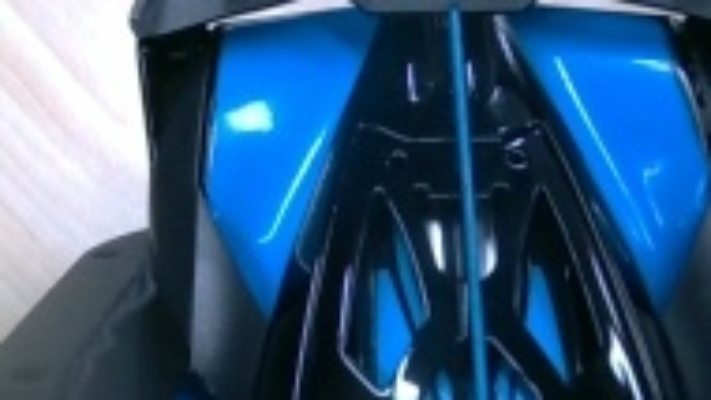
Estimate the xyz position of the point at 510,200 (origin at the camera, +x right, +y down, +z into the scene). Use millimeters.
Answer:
(15, 0, 77)

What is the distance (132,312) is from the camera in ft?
0.252

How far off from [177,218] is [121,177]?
5.7 centimetres

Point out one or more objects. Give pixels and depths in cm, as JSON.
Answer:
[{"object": "blue toy car", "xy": [462, 345], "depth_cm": 7.4}]

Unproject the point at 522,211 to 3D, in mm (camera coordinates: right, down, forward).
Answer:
(16, 1, 77)

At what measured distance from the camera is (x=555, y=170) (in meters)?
0.078

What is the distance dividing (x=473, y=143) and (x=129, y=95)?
0.081 meters

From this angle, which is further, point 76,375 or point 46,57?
point 46,57

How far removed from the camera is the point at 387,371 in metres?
0.074

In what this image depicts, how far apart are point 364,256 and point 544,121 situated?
22 millimetres

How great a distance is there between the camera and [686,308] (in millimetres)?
75

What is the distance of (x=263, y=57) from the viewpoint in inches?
3.26

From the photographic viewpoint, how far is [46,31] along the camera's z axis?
0.490 feet

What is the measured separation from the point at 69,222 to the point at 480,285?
7.9 centimetres

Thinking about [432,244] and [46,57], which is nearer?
[432,244]

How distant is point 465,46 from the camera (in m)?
0.081

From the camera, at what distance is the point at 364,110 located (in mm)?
81
